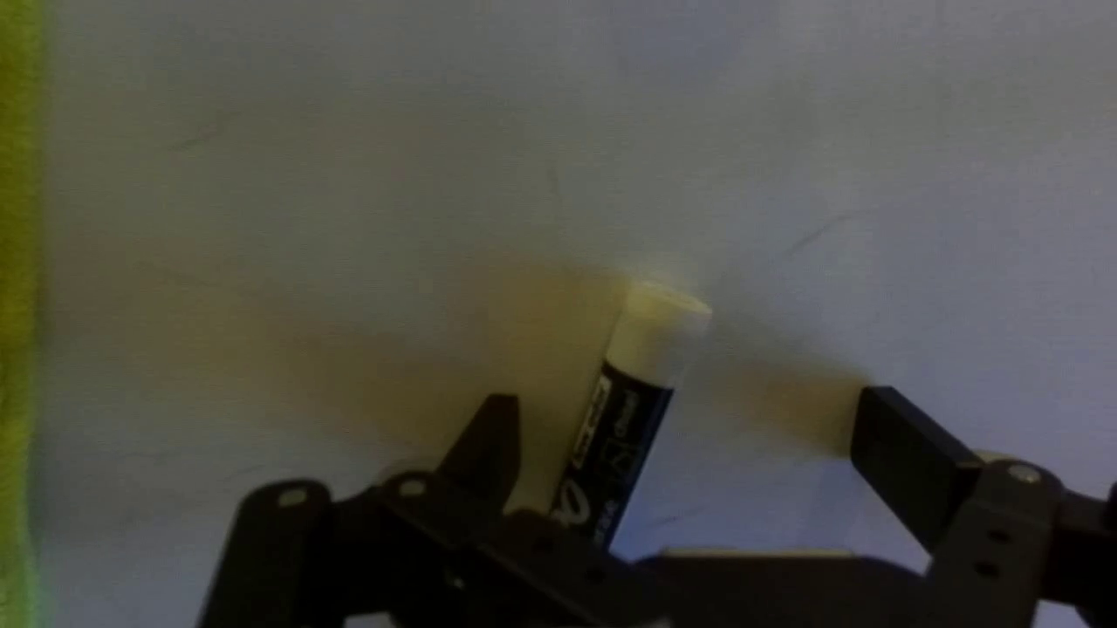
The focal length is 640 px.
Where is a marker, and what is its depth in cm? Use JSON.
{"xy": [665, 317], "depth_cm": 14.5}
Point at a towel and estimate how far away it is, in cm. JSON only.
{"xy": [24, 44], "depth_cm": 12.8}
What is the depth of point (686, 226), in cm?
14.6
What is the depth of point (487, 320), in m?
0.150
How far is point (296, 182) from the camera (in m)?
0.139
